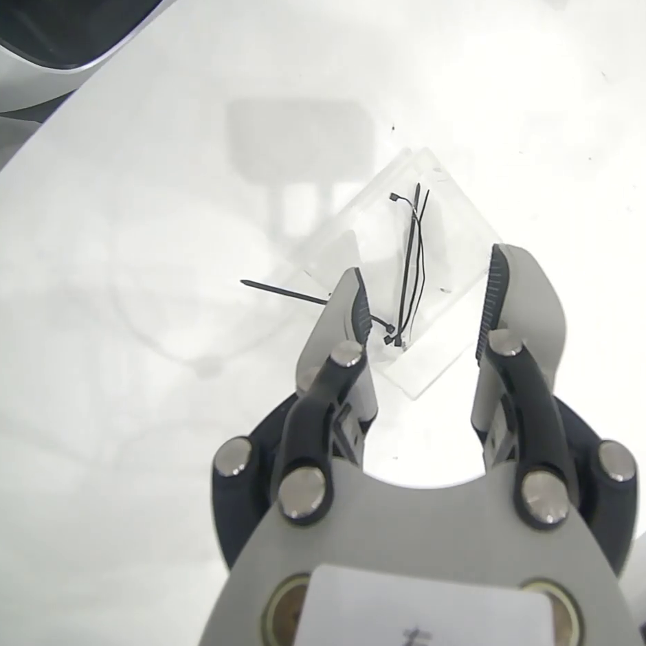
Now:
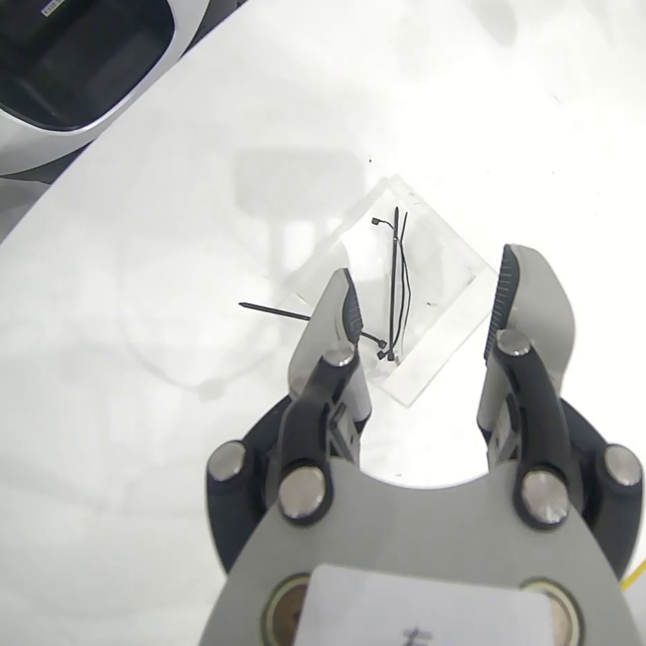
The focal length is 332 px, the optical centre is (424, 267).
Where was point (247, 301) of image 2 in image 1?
[251, 278]
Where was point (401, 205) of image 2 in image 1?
[423, 181]
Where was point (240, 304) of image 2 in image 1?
[242, 281]
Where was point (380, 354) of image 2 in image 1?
[387, 339]
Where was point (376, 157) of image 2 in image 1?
[401, 124]
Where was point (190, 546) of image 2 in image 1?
[179, 514]
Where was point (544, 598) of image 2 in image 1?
on the gripper
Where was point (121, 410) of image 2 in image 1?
[111, 377]
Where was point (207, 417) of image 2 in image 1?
[202, 390]
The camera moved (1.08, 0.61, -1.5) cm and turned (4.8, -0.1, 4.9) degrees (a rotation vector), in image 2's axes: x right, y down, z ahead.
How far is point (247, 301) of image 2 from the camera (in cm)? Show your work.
Match in image 1: (251, 278)
Lens distortion: too large to triangulate
Depth by eye: about 19.0 cm
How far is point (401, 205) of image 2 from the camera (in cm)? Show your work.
Match in image 1: (423, 181)
Lens distortion: small
With the camera's turn undone = (423, 181) rotated by (-4.8, 0.1, -4.9) degrees = (418, 210)
Parallax in x = 418 - 401 = 17 px
Pixels from centre = 418 - 424 = -6 px
Depth = (focal length * move right - pixels from centre * move ahead) / parallax = (332 * 1.08 - (-6) * (-1.5)) / 17 = (358.56 - 9) / 17 = 349.56 / 17 = 20.6 cm
